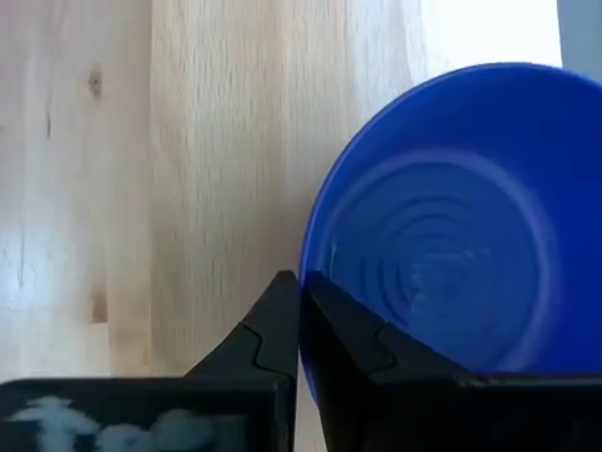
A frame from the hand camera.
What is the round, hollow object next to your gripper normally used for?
It is normally used for holding food, drink or other small items.
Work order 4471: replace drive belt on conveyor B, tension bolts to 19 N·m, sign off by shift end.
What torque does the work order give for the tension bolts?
The tension bolts should be tightened to 19 N·m.
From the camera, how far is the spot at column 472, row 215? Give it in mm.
151
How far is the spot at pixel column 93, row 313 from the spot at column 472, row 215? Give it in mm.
220
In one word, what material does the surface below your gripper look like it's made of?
Wood
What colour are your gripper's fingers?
Mostly black
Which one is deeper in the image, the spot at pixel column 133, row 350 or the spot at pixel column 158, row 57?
spot at pixel column 133, row 350
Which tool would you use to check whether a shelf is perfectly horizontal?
A spirit level
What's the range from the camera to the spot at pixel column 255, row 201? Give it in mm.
141
